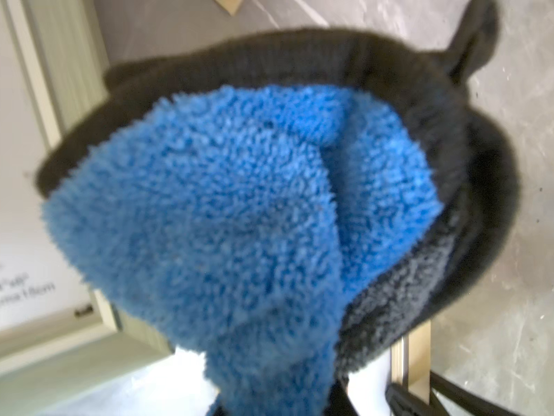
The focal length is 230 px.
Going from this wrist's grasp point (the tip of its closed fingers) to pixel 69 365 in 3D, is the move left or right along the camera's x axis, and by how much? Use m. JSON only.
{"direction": "left", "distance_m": 0.086}

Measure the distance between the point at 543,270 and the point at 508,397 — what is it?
131mm

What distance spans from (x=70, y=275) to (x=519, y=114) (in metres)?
0.35

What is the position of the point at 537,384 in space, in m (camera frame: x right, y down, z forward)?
(0.299, 0.190, 0.268)

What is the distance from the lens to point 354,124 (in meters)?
0.06

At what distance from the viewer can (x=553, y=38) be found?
225mm

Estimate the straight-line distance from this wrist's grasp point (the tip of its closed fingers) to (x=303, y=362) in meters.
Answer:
0.04

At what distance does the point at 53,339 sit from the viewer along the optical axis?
0.10 meters

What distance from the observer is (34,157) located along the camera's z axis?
9.2 cm

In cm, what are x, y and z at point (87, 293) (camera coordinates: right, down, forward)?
(-8.3, 3.5, 10.3)

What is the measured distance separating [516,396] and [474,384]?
0.276 ft

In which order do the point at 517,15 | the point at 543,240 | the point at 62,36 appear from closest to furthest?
1. the point at 62,36
2. the point at 517,15
3. the point at 543,240

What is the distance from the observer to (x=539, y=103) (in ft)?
0.73

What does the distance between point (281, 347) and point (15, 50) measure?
0.14 meters

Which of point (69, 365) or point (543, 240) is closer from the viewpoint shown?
point (69, 365)

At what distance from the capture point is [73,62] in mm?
93

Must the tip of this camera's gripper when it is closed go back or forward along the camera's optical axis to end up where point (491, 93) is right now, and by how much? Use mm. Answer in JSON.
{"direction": "forward", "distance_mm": 99}

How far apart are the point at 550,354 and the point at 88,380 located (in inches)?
17.64

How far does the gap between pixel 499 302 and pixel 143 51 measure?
0.34 meters

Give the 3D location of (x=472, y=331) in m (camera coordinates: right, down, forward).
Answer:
(0.179, 0.106, 0.213)

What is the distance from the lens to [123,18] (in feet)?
0.32

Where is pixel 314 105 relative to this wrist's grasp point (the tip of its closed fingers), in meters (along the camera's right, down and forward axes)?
(0.008, -0.071, -0.043)

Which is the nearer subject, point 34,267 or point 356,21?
point 34,267

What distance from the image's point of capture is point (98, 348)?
0.343 feet

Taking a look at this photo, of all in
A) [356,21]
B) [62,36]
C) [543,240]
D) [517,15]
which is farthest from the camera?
[543,240]

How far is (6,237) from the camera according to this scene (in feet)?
0.30

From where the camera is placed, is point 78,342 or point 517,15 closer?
point 78,342
